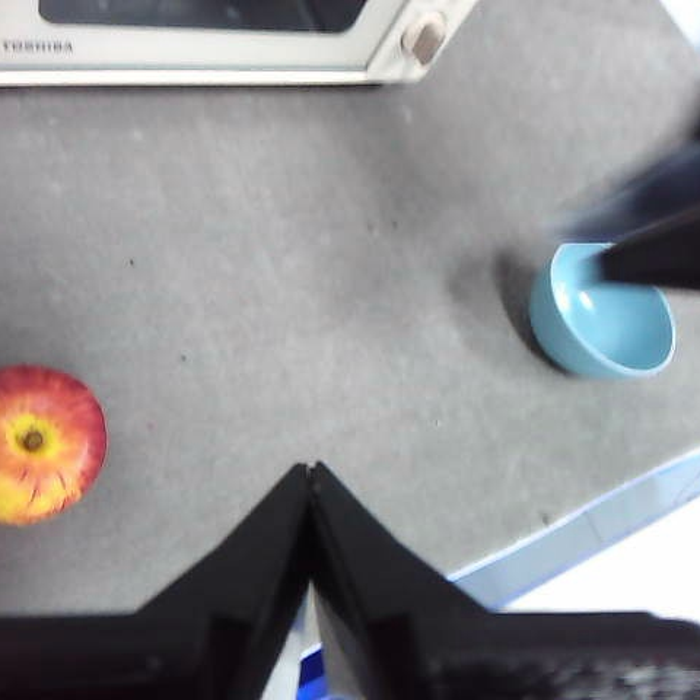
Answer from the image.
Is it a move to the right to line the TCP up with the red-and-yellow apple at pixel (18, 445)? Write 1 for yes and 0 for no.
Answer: 0
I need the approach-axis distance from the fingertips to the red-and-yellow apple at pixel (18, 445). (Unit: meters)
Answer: 0.150 m forward.
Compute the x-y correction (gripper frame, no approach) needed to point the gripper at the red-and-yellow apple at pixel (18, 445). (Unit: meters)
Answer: 0.126 m left; 0.068 m down.
